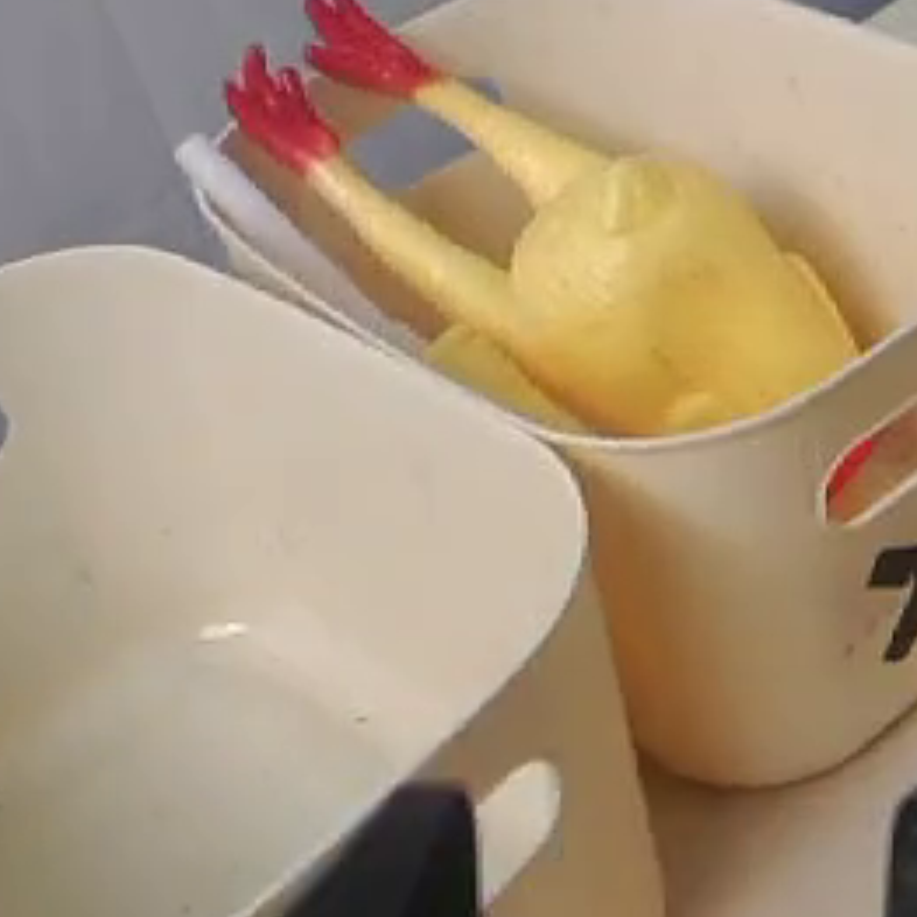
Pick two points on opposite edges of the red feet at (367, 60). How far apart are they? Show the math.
True size ≈ 4.2 cm
Edge pixels: (305, 4), (406, 96)
Apparent size = √((406 - 305)² + (96 - 4)²) = 137 px
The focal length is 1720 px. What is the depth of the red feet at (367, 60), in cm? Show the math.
Distance from the camera = focal length · true size / apparent size = 1720 · 4.2 / 137 = 52.7 cm
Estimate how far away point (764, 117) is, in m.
0.562
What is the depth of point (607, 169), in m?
0.503
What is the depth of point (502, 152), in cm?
54.8
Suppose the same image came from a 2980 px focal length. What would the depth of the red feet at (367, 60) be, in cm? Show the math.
Distance from the camera = focal length · true size / apparent size = 2980 · 4.2 / 137 = 91.4 cm
